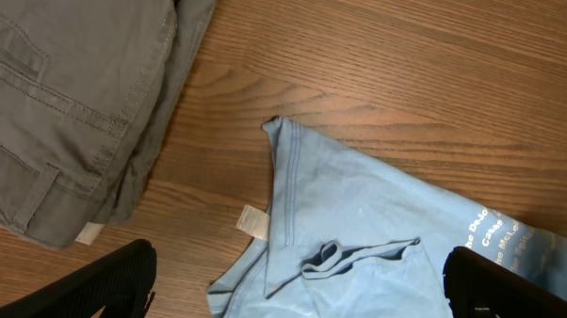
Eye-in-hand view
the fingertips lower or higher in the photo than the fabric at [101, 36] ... lower
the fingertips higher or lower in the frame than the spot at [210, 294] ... higher
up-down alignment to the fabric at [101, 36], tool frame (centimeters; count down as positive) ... -5.2
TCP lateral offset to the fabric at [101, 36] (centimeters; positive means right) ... -13.2
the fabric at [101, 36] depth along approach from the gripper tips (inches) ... 5.5
